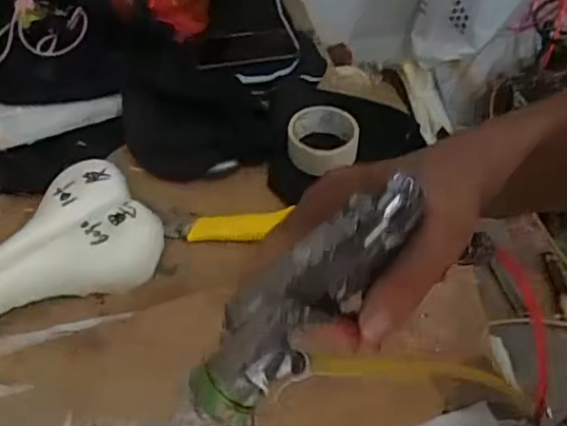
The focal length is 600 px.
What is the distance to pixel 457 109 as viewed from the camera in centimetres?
178.9

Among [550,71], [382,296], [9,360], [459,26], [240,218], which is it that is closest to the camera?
[382,296]

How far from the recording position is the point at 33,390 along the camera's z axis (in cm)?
60.2

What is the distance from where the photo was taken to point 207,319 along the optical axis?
2.052 ft

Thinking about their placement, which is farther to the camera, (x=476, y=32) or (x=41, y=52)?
(x=476, y=32)

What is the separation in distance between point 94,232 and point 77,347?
12.1cm

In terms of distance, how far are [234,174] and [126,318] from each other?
23.0 cm

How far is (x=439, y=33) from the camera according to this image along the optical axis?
128.5 centimetres

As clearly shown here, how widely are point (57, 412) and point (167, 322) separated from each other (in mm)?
132

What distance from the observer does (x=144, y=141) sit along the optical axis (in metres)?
0.84

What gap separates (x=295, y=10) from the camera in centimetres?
121.7

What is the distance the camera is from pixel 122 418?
581 millimetres

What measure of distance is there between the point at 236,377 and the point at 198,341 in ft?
1.22

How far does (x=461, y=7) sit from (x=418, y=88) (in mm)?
209

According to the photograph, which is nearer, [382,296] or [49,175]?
[382,296]

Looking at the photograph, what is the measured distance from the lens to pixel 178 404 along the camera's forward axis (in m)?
0.58

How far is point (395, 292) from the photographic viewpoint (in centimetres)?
26.2

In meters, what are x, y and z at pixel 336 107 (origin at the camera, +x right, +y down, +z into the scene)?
(0.071, -0.140, 0.803)

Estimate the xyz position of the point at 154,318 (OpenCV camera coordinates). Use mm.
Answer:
(-137, 111, 644)

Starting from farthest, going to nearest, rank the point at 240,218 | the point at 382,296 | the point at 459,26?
the point at 459,26 → the point at 240,218 → the point at 382,296

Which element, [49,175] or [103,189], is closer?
[103,189]

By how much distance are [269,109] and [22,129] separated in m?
0.32

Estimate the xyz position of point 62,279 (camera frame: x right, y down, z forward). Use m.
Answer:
(-0.230, 0.069, 0.635)
